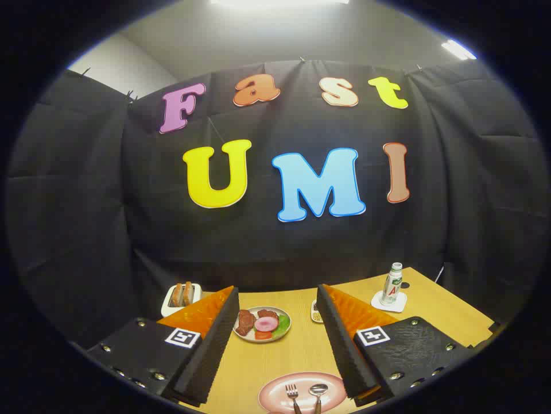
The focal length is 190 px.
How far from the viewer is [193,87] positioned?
713 millimetres

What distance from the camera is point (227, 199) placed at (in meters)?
0.732

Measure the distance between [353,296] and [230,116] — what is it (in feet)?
3.380

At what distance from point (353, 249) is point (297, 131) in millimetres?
626

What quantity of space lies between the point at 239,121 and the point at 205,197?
39.3 cm

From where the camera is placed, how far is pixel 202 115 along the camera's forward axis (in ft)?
2.364

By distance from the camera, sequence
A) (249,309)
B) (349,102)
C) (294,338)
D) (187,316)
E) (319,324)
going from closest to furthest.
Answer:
(187,316), (294,338), (319,324), (249,309), (349,102)

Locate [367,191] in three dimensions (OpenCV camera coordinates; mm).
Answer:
(386, -77, 729)

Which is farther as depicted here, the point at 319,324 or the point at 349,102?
the point at 349,102

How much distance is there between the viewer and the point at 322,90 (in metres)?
0.687

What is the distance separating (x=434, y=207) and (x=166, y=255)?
1.380 m

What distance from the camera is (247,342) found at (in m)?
0.437

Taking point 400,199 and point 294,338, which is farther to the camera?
point 400,199

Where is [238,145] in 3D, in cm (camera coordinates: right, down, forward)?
(-15.0, -28.5, 71.8)

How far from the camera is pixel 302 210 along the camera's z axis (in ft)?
2.432

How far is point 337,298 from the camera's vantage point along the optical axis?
0.114m

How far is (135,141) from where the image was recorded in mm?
726
